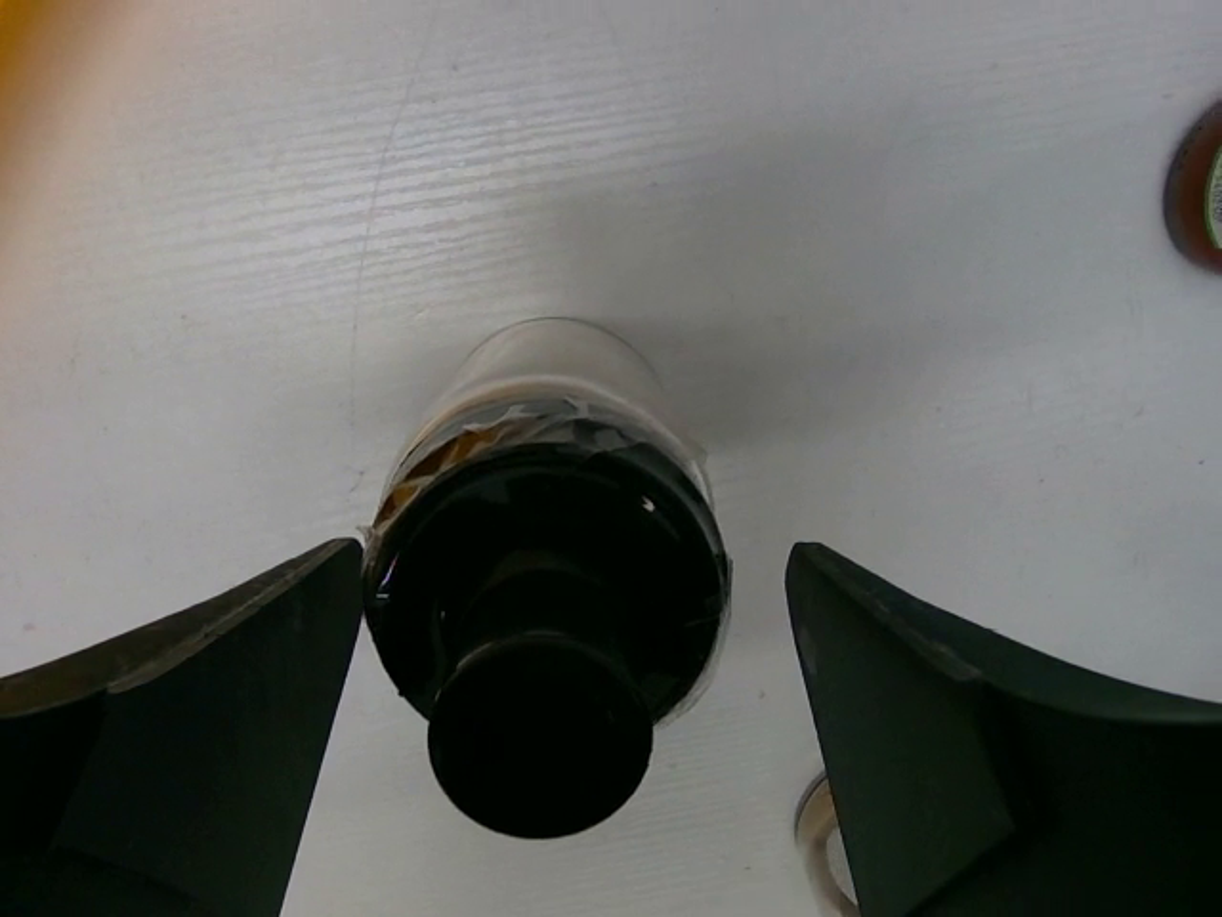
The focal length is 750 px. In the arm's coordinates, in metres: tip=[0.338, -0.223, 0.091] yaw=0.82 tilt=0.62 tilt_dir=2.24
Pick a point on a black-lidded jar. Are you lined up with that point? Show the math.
Black-lidded jar: at (548, 574)
Where the gripper would land if it went straight down: (575, 555)
Gap right in the image ≈ -0.006 m
Gap up in the image ≈ 0.015 m, after correcting for the viewing angle (in raw pixels, the point is below the landing spot)
Image right, in the arm's axes = (cos(yaw), sin(yaw)) = (cos(0.82), sin(0.82)) = (0.682, 0.731)
Image up, in the arm's axes = (-sin(yaw), cos(yaw)) = (-0.731, 0.682)
Move = gap right × image right + gap up × image up = -0.006 × (0.682, 0.731) + 0.015 × (-0.731, 0.682) = (-0.015, 0.006) m
Goal = tip + move = (0.338, -0.223) + (-0.015, 0.006) = (0.323, -0.217) m
Distance to move = √((-0.015)² + 0.006²) = 0.016 m
Lined up (within 0.02 m)? 0.016 < 0.02, so yes
